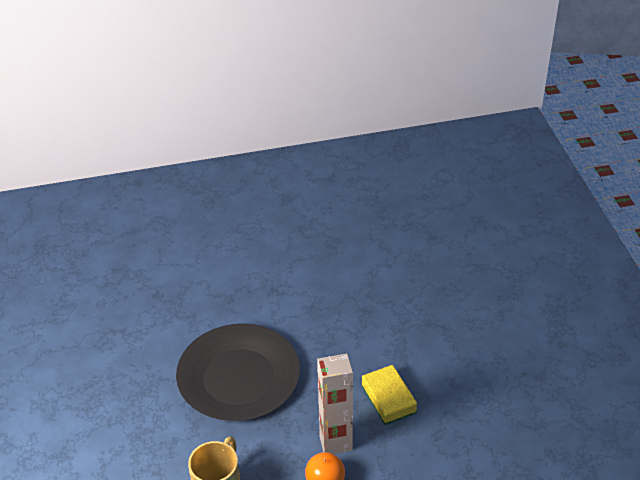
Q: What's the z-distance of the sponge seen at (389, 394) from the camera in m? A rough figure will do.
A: 1.8 m
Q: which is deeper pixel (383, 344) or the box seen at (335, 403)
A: pixel (383, 344)
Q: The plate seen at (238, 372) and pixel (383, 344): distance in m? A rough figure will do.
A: 0.3 m
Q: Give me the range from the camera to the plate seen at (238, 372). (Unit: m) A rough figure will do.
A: 1.9 m
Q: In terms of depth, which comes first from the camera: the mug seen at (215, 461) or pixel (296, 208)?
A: the mug seen at (215, 461)
